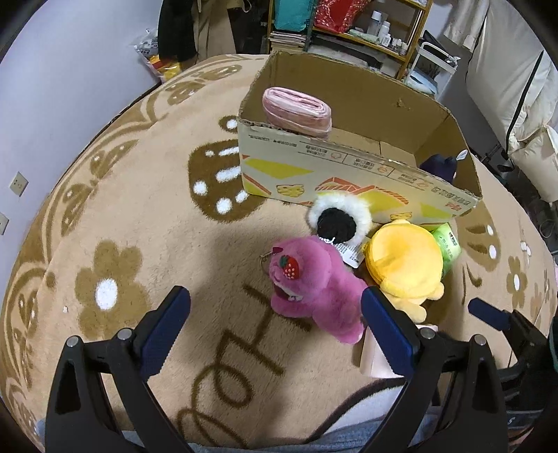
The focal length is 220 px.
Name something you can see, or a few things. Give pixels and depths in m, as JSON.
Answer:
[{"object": "cardboard box", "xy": [349, 174], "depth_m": 0.170}, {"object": "black-and-white fuzzy toy", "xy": [337, 218], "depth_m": 0.193}, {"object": "pink plush bear", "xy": [314, 289], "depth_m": 0.159}, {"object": "tan rug", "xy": [122, 244], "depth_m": 0.197}, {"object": "dark navy plush", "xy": [441, 167], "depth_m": 0.147}, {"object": "pink rolled cloth", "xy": [296, 108], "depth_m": 0.115}]

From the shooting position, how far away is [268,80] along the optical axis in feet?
0.632

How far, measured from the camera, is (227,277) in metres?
0.201

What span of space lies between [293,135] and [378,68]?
1115 millimetres

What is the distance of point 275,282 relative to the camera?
17.2 cm

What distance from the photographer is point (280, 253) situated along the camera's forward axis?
17.2cm

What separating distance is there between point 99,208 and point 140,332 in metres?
0.234

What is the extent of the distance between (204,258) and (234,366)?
0.362 feet

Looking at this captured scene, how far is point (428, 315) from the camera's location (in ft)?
0.654

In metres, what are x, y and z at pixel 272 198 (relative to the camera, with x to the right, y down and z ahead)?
(-0.003, -0.032, 0.238)

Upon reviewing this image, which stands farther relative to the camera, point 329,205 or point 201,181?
point 201,181

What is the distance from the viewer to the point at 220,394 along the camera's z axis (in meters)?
0.152

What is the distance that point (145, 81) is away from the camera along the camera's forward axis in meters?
0.826

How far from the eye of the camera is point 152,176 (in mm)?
232

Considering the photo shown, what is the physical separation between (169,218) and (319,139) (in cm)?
17.2

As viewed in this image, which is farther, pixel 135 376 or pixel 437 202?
pixel 437 202

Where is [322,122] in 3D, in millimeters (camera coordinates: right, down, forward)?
(29, -65, 120)
